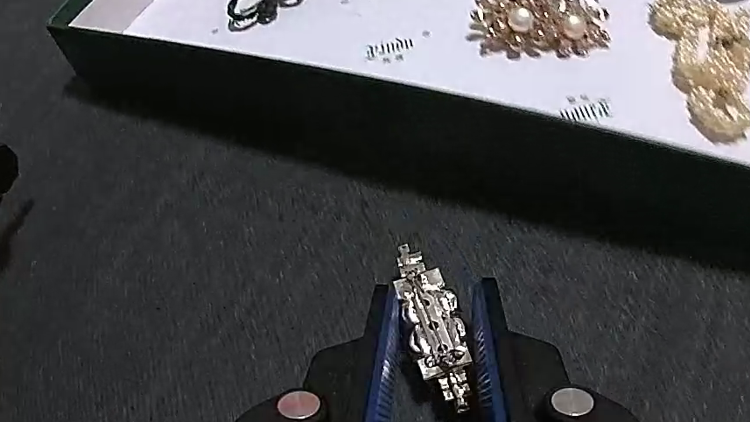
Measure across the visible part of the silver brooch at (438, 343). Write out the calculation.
True size: about 4.1 cm
Endpoints: (415, 252), (456, 412)
Size in the image = sqrt((456 - 415)^2 + (412 - 252)^2) = 165 px
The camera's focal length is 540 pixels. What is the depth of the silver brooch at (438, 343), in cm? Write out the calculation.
Depth = focal length * true size / size in the image = 540 * 4.1 / 165 = 13.4 cm
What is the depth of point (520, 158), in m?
0.145
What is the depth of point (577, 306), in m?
0.137
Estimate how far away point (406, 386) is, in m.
0.128
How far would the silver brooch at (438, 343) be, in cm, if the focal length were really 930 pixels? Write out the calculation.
Depth = focal length * true size / size in the image = 930 * 4.1 / 165 = 23.1 cm
